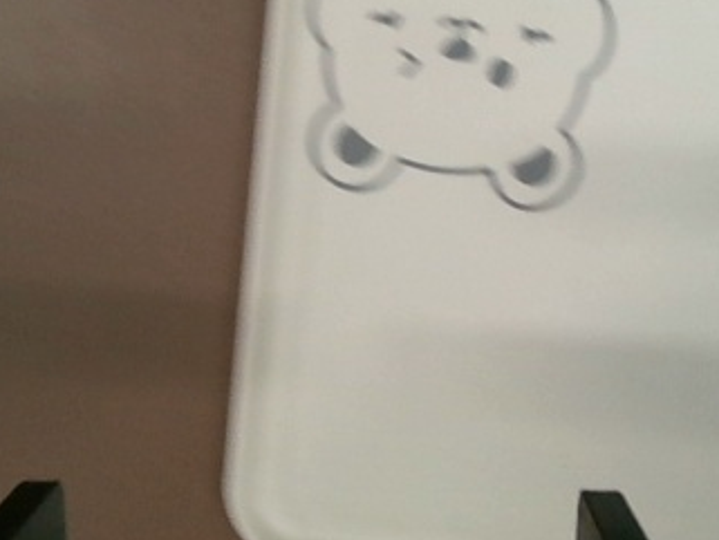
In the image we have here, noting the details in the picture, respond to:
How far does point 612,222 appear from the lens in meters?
0.335

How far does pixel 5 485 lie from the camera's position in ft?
1.216

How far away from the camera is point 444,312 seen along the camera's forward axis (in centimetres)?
34.5

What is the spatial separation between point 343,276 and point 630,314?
114mm

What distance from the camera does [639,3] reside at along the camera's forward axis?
319 mm

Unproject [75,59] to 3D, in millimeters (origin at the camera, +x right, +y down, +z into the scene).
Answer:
(-111, -82, 335)

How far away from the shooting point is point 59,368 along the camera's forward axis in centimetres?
36.0

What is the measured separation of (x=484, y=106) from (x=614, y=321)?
9.9 cm

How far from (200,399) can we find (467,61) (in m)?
0.172

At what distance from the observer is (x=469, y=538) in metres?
0.362

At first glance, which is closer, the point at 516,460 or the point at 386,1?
the point at 386,1

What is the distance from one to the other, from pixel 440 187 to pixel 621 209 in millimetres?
71

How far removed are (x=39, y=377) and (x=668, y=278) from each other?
0.256 m

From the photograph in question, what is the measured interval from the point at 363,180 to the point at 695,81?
0.433 ft

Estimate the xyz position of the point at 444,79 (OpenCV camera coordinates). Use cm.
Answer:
(3.3, -7.3, 32.8)

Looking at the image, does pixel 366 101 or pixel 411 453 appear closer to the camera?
pixel 366 101

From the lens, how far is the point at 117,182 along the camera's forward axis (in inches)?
13.53

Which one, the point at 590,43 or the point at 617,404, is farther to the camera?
the point at 617,404

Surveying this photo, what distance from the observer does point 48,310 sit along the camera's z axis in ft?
1.165

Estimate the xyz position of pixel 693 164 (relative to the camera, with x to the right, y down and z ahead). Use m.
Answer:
(0.129, -0.041, 0.329)

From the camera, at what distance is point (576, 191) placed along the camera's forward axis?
1.094ft
